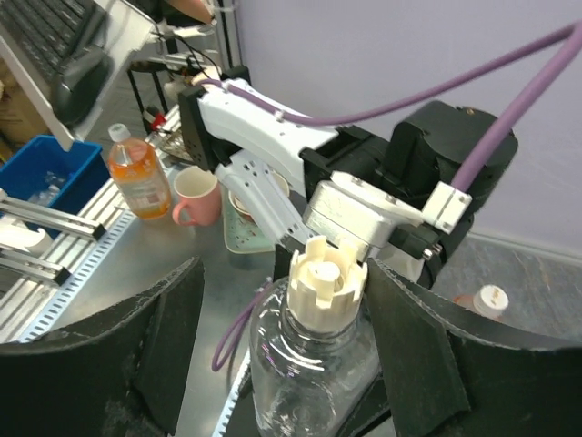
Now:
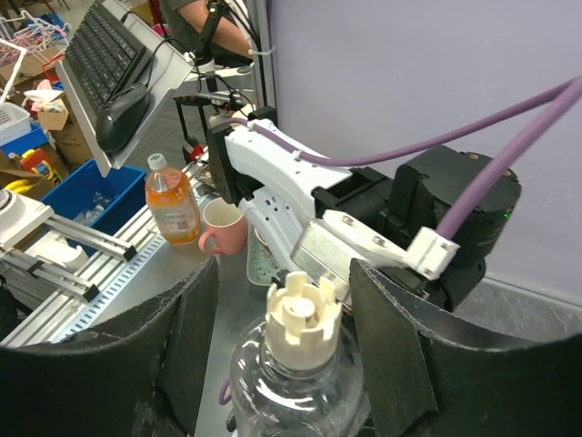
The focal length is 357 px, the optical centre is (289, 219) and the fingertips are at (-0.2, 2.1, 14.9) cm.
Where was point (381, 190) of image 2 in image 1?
[370, 148]
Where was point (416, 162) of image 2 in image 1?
[416, 119]
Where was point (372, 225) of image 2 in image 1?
[374, 184]
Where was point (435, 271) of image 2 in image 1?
[453, 225]
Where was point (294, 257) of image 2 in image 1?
[307, 221]
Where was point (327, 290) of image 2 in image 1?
[351, 252]
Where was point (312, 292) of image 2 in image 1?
[335, 255]
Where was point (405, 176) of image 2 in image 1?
[403, 133]
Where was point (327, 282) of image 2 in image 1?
[349, 244]
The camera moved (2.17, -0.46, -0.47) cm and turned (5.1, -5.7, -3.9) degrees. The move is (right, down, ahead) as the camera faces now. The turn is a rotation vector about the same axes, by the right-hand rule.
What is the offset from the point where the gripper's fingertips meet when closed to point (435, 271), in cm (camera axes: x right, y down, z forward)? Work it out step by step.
Same point in image 1: (453, 225)
Lens distortion: small
Corrected for the turn = (453, 225) rotated by (-5.1, 5.7, 3.9) degrees = (498, 271)
Parallax in x = 498 − 435 = 63 px
Pixels from centre = 498 − 289 = 209 px
Depth = (focal length × move right − pixels from centre × move ahead) ÷ parallax = (357 × 2.17 − 209 × (-0.47)) ÷ 63 = (774.69 − (-98.23)) ÷ 63 = 872.92 ÷ 63 = 13.9 cm
Right of the camera = (x − centre x) × depth ÷ focal length = (435 − 289) × 13.9 ÷ 357 = 5.7 cm
Down from the camera = (y − centre y) × depth ÷ focal length = (271 − 219) × 13.9 ÷ 357 = 2.0 cm
Offset = (right, down, depth) − fingertips = (5.7, 2.0, 13.9) − (-0.2, 2.1, 14.9) = (5.9, -0.1, -1.0) cm
If I closed now, would that point be between the fingertips? no
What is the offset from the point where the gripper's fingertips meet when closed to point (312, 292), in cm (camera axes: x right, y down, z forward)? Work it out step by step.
Same point in image 1: (335, 255)
Lens distortion: small
Corrected for the turn = (335, 255) rotated by (-5.1, 5.7, 3.9) degrees = (369, 293)
Parallax in x = 369 − 312 = 57 px
Pixels from centre = 369 − 289 = 80 px
Depth = (focal length × move right − pixels from centre × move ahead) ÷ parallax = (357 × 2.17 − 80 × (-0.47)) ÷ 57 = (774.69 − (-37.6)) ÷ 57 = 812.29 ÷ 57 = 14.3 cm
Right of the camera = (x − centre x) × depth ÷ focal length = (312 − 289) × 14.3 ÷ 357 = 0.9 cm
Down from the camera = (y − centre y) × depth ÷ focal length = (292 − 219) × 14.3 ÷ 357 = 2.9 cm
Offset = (right, down, depth) − fingertips = (0.9, 2.9, 14.3) − (-0.2, 2.1, 14.9) = (1.1, 0.8, -0.6) cm
If I closed now, would that point be between the fingertips? yes
